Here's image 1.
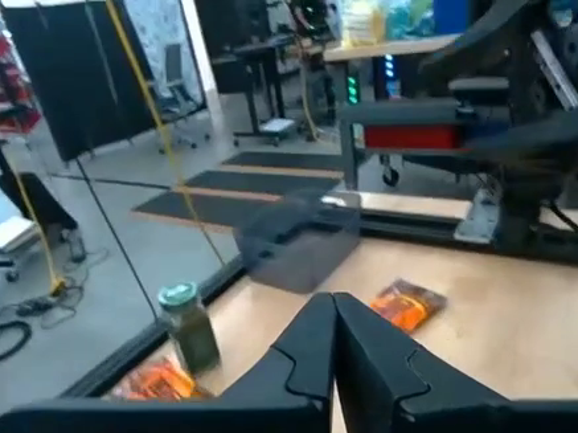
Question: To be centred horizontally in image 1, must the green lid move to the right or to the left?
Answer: right

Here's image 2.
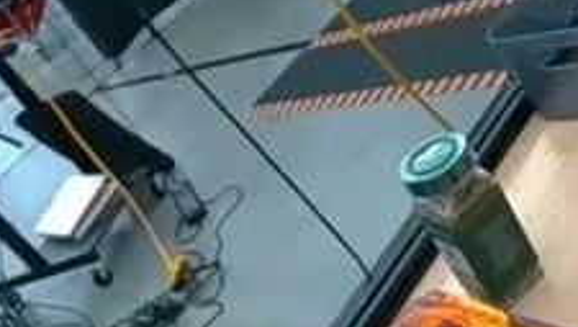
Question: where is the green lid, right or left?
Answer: right

